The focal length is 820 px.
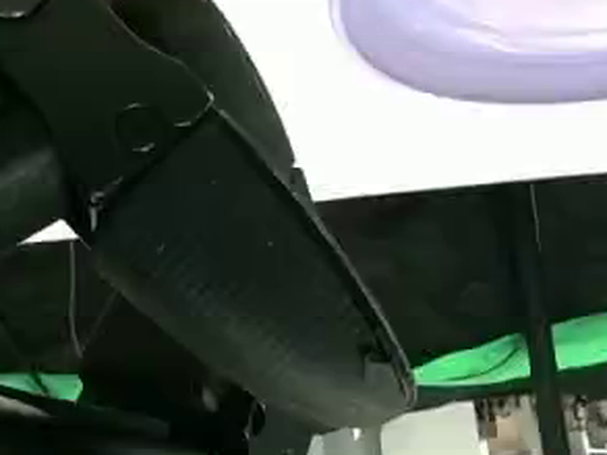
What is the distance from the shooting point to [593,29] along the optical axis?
257 millimetres

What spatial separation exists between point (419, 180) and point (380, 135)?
96 mm

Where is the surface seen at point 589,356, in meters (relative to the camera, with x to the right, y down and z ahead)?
(0.304, 0.140, 0.896)

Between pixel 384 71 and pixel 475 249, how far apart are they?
616 mm

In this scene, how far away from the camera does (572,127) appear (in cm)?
41.0

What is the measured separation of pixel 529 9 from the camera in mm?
246

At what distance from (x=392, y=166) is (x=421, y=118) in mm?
72

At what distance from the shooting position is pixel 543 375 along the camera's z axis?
80.3 centimetres

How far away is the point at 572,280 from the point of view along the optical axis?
82.9 cm

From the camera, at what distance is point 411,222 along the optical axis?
2.664 ft

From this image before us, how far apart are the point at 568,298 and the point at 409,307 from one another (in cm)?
16.5

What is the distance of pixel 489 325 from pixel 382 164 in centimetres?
42.4

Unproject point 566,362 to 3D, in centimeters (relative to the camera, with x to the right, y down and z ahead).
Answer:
(28.5, 14.9, 91.1)

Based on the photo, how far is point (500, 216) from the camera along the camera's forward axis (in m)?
0.845

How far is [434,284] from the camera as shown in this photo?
31.51 inches

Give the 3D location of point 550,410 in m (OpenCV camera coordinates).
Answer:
(0.235, 0.177, 0.799)

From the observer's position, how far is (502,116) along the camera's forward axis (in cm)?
37.9
